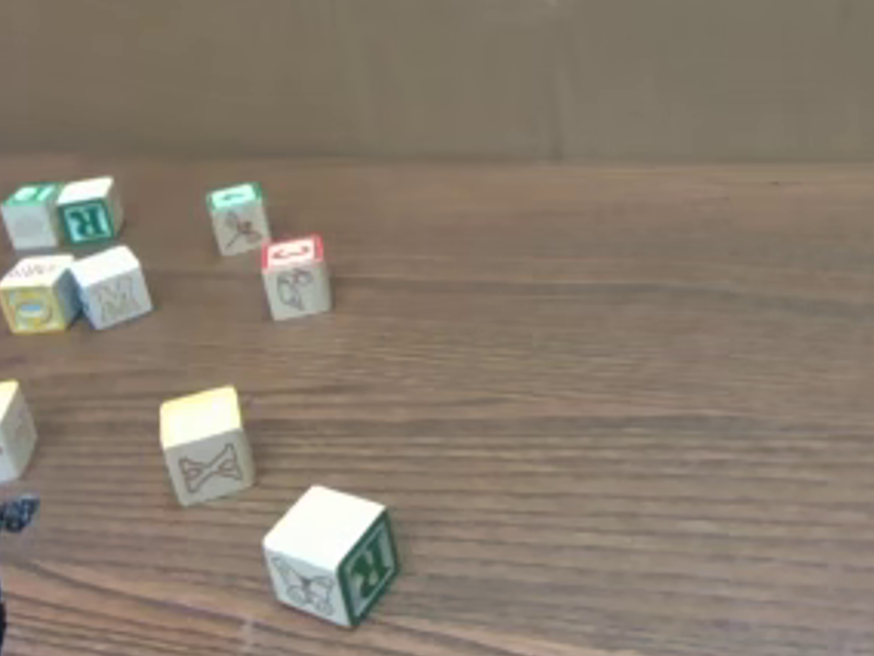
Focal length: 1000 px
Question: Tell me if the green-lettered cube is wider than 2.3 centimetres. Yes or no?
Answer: yes

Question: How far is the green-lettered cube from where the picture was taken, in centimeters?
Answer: Its depth is about 31.4 centimetres.

